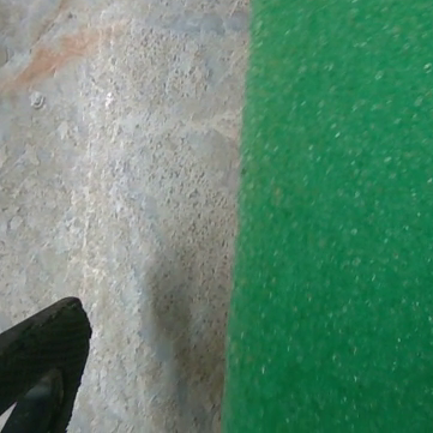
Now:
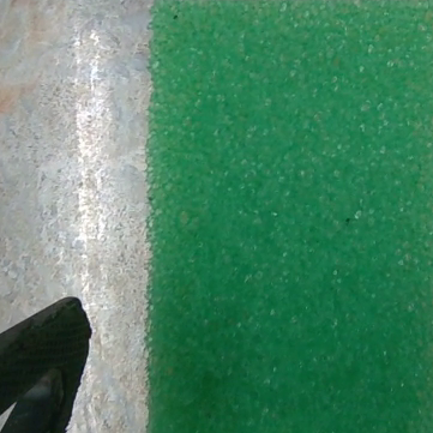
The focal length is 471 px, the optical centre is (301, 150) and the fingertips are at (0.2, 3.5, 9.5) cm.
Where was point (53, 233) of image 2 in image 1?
[123, 191]
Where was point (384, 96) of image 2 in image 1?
out of view
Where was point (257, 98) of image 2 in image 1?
[366, 70]
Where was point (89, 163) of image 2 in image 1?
[170, 122]
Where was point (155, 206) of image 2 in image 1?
[247, 180]
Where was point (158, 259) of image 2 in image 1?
[247, 237]
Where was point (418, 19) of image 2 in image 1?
out of view
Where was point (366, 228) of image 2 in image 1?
out of view
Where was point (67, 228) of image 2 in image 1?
[139, 188]
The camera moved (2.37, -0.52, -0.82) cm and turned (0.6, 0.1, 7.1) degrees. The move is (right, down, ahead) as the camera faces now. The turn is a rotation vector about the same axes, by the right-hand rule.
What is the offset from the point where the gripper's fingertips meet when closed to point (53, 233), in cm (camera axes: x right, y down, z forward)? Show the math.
In image 1: (123, 191)
Lens distortion: small
Without the rotation = (123, 191) rotated by (-0.6, -0.1, -7.1) degrees = (129, 218)
Disparity in x = 129 - 53 = 76 px
Pixels from centre = 129 - 301 = -172 px
Depth = (focal length × move right - pixels from centre × move ahead) / disparity = (471 × 2.37 - (-172) × (-0.82)) / 76 = (1116.27 - 141.04) / 76 = 975.23 / 76 = 12.8 cm
Right of the camera = (x - centre x) × depth / focal length = (53 - 301) × 12.8 / 471 = -6.7 cm
Down from the camera = (y - centre y) × depth / focal length = (233 - 150) × 12.8 / 471 = 2.3 cm
Offset = (right, down, depth) - fingertips = (-6.7, 2.3, 12.8) - (0.2, 3.5, 9.5) = (-6.9, -1.2, 3.3) cm
Between the fingers? no
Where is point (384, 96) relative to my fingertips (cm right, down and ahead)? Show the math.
In image 1: out of view, so can't triangulate
Depth ≈ 12.3 cm
Right of the camera = (x - centre x) × depth / focal length = (384 - 301) × 12.3 / 471 = 2.2 cm
Down from the camera = (y - centre y) × depth / focal length = (96 - 150) × 12.3 / 471 = -1.4 cm
Offset = (right, down, depth) - fingertips = (2.2, -1.4, 12.3) - (0.2, 3.5, 9.5) = (2.0, -4.9, 2.8) cm
Between the fingers? no
